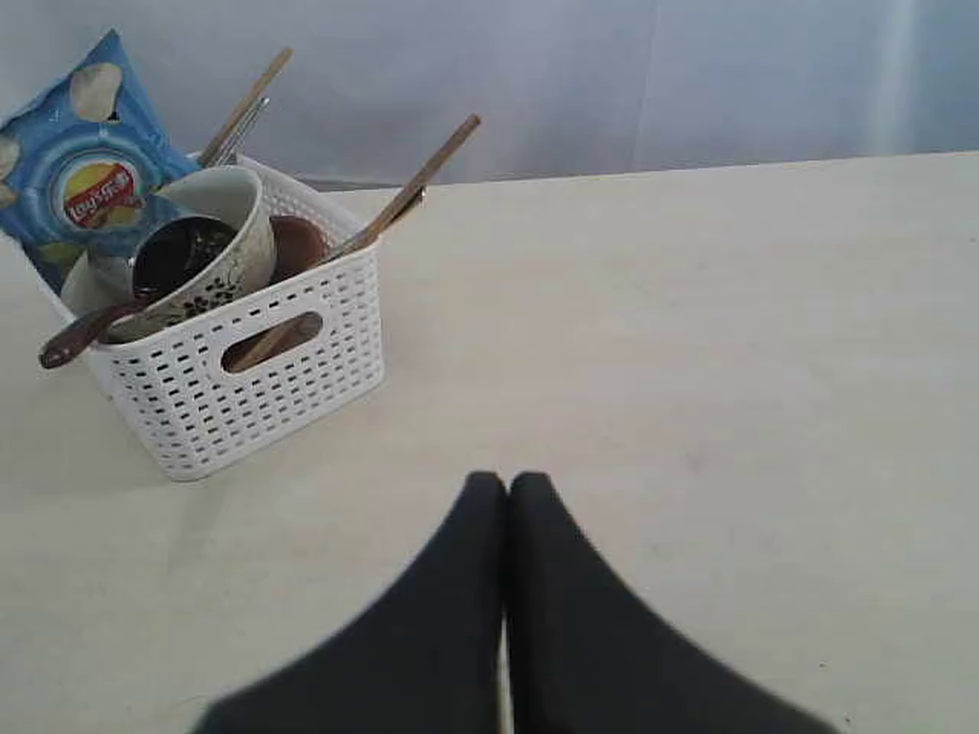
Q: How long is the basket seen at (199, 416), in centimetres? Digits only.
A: 13.2
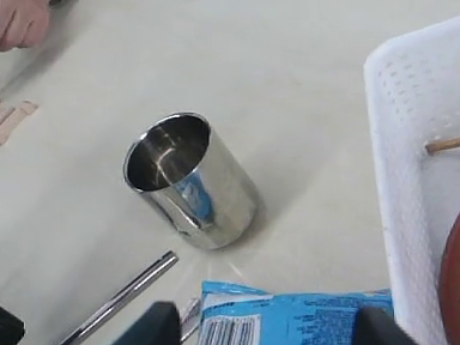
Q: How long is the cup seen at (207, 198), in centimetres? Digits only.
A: 9.4
